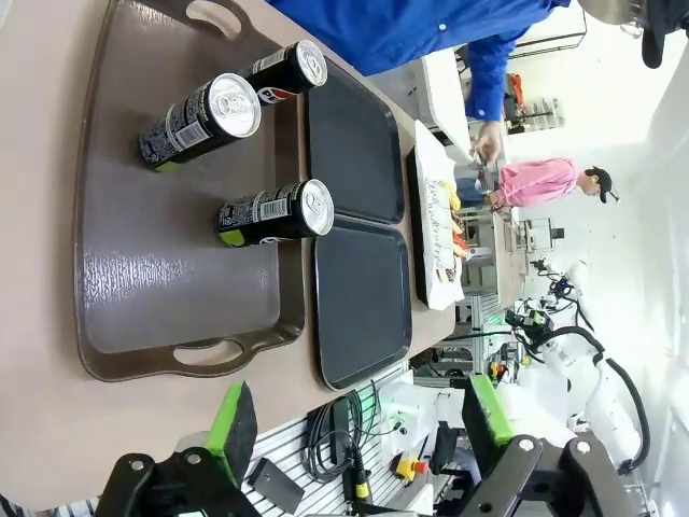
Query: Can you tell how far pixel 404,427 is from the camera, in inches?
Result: 42.8
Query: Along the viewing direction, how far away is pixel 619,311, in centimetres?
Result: 365.3
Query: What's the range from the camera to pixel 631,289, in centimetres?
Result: 358.0
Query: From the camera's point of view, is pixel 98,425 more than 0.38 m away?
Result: no
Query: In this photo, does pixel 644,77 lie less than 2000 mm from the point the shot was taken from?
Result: no
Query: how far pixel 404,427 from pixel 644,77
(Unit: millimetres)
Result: 4888
